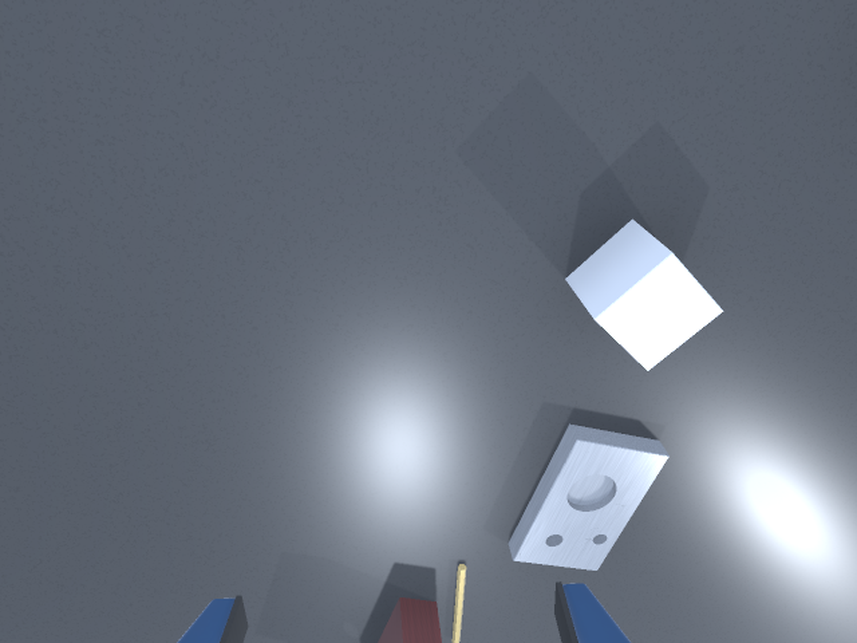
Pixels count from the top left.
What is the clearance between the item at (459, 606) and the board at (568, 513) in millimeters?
~32 millimetres
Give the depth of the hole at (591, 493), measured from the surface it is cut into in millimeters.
~5 millimetres
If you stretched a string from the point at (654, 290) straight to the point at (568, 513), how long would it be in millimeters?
~171 millimetres
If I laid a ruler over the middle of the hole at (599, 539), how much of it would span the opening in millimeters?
~9 millimetres
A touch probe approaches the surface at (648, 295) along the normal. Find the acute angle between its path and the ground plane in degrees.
~90°
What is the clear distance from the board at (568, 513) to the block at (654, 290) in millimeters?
~67 millimetres
